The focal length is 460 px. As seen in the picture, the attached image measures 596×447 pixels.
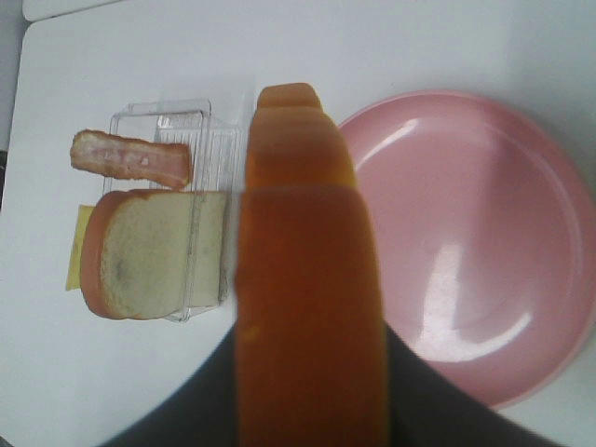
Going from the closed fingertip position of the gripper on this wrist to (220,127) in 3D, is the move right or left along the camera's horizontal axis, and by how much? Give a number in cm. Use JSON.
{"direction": "left", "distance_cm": 7.5}

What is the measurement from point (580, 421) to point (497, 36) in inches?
9.69

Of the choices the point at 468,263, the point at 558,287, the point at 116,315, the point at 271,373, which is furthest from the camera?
the point at 116,315

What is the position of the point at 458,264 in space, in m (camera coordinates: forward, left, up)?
(0.302, -0.104, -0.037)

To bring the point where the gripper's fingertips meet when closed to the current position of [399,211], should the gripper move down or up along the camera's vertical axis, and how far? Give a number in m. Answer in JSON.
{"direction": "up", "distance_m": 0.028}

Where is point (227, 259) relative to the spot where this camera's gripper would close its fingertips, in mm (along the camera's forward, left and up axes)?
(312, 66, -17)

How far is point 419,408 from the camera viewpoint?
2.73 inches

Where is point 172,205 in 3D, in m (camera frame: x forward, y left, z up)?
(0.371, 0.100, 0.001)

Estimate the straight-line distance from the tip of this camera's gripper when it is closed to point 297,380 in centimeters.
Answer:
5.8

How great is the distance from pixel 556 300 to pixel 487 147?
0.10 meters

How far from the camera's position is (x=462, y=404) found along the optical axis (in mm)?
70

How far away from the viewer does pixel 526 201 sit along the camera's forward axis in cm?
29.0

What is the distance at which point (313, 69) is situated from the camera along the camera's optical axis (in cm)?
39.7

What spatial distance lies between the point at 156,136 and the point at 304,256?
464 mm

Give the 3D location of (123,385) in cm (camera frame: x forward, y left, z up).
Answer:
(50.7, 18.9, -19.2)

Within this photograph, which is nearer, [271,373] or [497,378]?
[271,373]

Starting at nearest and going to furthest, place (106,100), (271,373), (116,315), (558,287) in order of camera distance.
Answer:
(271,373) → (558,287) → (116,315) → (106,100)

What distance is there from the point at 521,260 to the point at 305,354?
25.8cm

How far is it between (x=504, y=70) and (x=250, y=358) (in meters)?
0.31

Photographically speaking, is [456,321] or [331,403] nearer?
[331,403]

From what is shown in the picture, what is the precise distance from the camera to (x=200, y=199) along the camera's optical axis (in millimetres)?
399

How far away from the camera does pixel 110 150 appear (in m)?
0.46

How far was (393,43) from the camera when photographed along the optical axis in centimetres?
35.9

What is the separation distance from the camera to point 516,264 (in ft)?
0.93

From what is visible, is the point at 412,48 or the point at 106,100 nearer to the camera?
the point at 412,48

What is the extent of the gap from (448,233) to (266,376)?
270mm

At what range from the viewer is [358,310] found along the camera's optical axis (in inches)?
2.60
